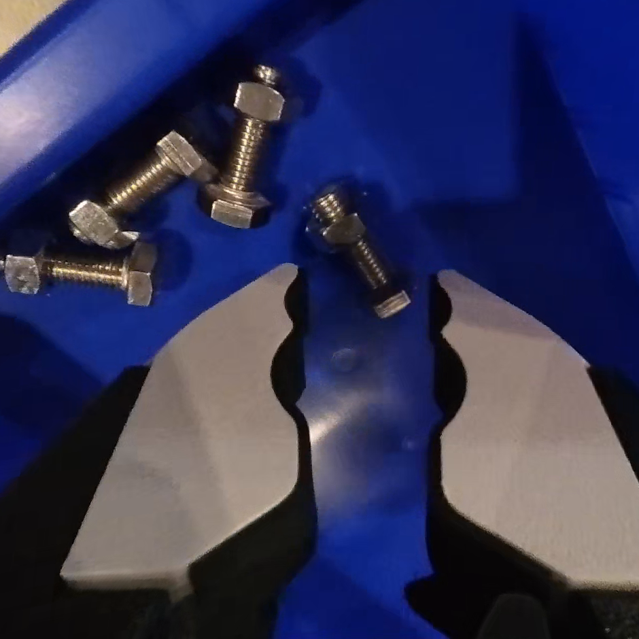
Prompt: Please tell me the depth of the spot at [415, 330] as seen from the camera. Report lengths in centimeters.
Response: 16.9 cm.

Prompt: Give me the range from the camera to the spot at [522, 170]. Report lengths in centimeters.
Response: 14.6 cm.

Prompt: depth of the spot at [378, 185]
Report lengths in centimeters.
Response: 14.6 cm.

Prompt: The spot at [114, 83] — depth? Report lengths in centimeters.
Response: 8.7 cm.

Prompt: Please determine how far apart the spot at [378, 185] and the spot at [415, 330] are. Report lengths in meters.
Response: 0.048 m.

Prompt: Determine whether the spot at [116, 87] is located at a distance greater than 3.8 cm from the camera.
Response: Yes.

